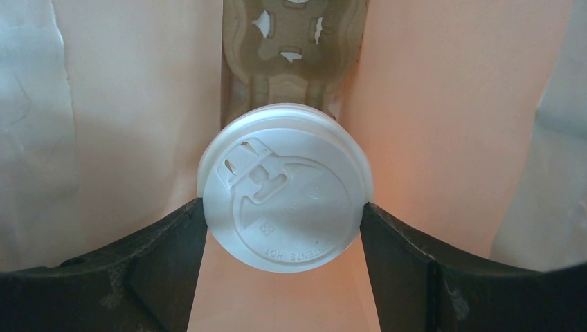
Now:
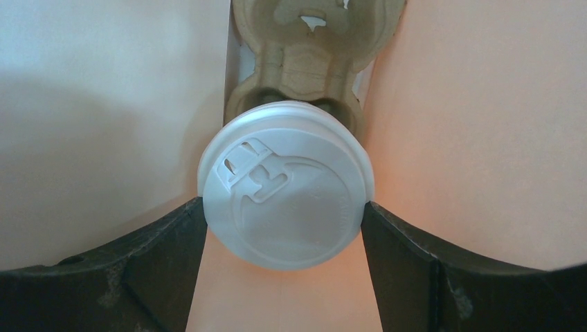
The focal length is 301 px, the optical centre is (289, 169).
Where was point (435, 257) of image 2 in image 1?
on the gripper
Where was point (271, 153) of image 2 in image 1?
moved
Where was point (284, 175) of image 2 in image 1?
moved
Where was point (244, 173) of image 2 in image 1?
moved
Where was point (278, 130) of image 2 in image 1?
moved
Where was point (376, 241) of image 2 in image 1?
on the gripper
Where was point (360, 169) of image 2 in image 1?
moved
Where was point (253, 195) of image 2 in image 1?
moved
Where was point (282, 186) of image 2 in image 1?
moved
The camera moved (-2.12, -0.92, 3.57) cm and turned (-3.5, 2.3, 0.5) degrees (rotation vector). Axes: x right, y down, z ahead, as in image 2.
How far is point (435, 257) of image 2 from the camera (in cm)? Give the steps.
In image 1: it moves with the camera, so can't triangulate
Estimated depth: about 7.7 cm
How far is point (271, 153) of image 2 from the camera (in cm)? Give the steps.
In image 1: it moved, so can't triangulate
Estimated depth: about 12.8 cm
